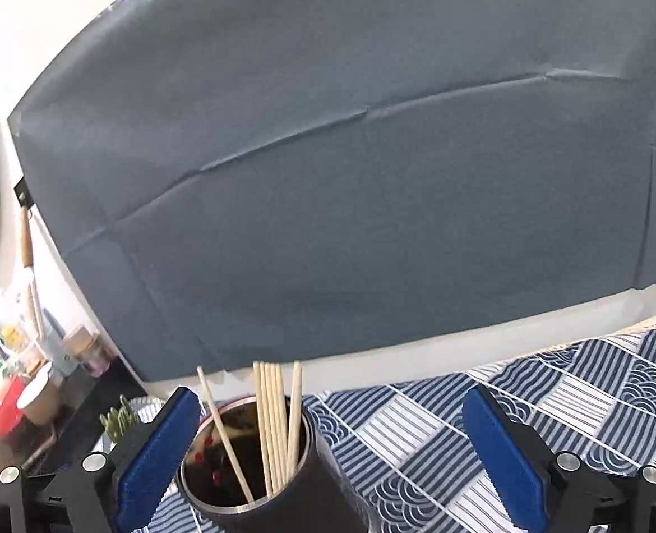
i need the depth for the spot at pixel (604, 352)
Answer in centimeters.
31.2 cm
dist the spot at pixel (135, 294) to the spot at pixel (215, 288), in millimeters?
165 mm
